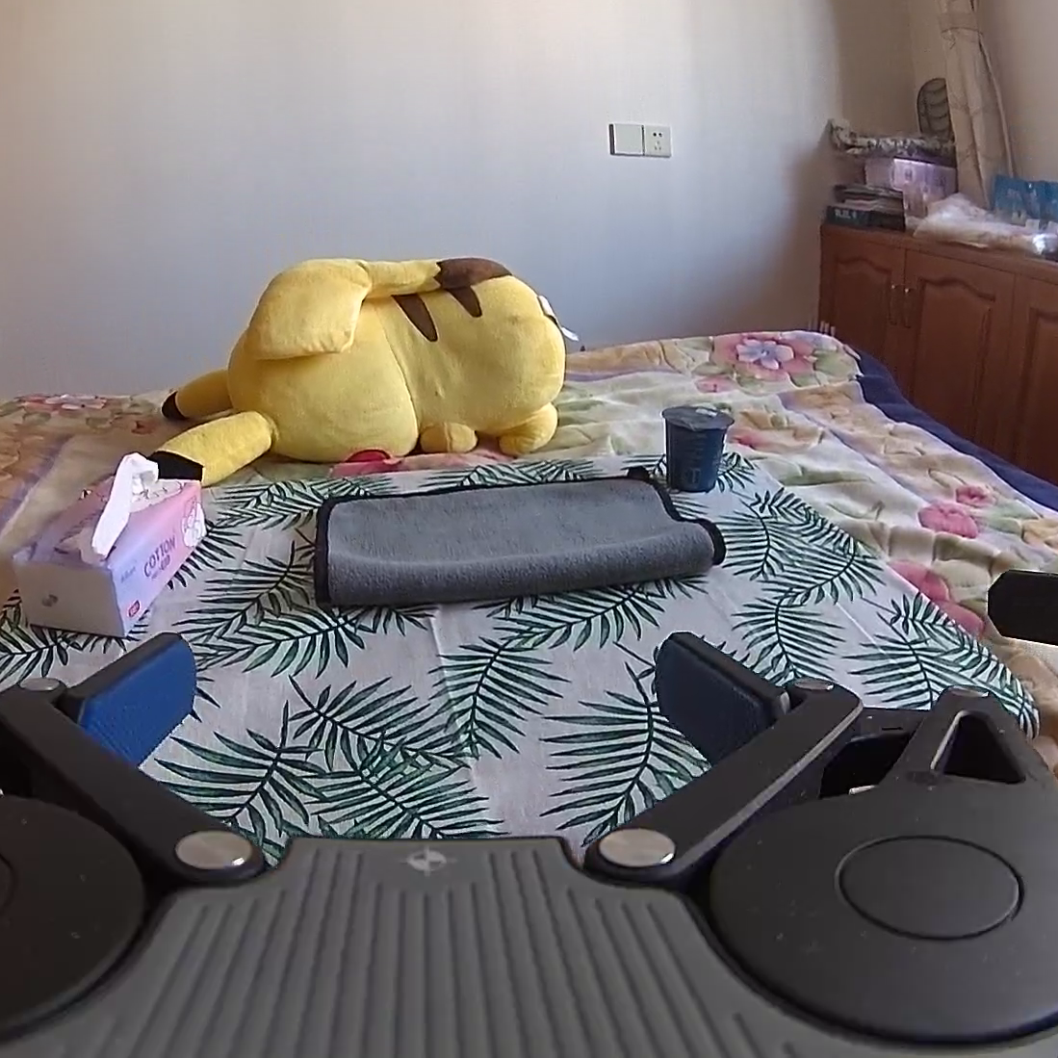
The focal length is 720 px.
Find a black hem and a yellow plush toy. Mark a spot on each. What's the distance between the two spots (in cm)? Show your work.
Black hem: at (322, 557), depth ~ 49.9 cm
Yellow plush toy: at (404, 371), depth ~ 77.6 cm
Offset across the image ~ 17.7 cm
Depth offset = 77.6 - 49.9 = 27.7 cm
Total distance = sqrt(offset across the image**2 + depth offset**2) = sqrt(17.7**2 + 27.7**2) = 32.9 cm
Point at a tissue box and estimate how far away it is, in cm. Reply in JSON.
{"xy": [116, 563], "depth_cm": 42.9}
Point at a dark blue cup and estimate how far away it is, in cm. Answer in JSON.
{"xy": [695, 448], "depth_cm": 61.7}
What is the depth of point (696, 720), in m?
0.11
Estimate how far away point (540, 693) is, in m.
0.38
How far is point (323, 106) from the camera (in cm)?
156.3
